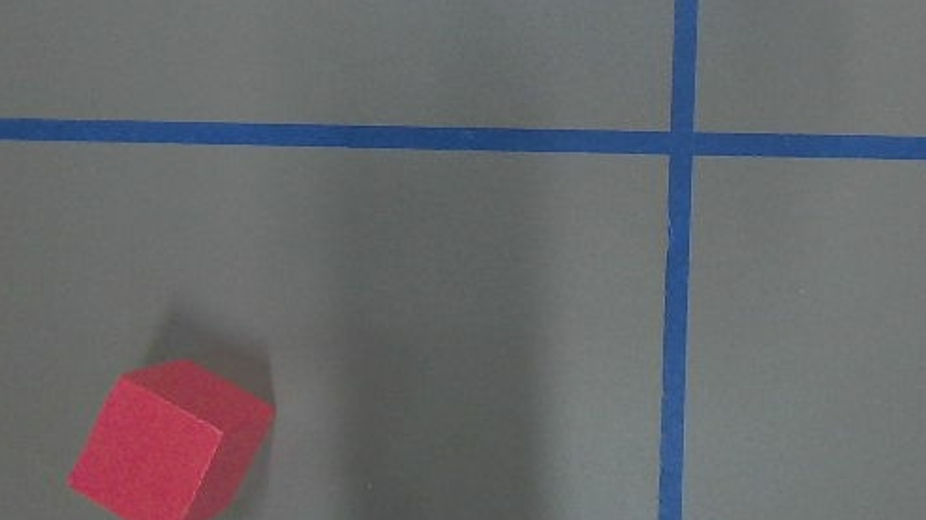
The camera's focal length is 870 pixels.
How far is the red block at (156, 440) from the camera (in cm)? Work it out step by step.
True span ≈ 6.6 cm
Edges: (101, 413), (239, 482)
Span in pixels = sqrt((239 - 101)^2 + (482 - 413)^2) = 154 px
Distance = focal length * true span / span in pixels = 870 * 6.6 / 154 = 37.3 cm
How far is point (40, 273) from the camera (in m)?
0.397
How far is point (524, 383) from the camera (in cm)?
38.1
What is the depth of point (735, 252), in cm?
37.5
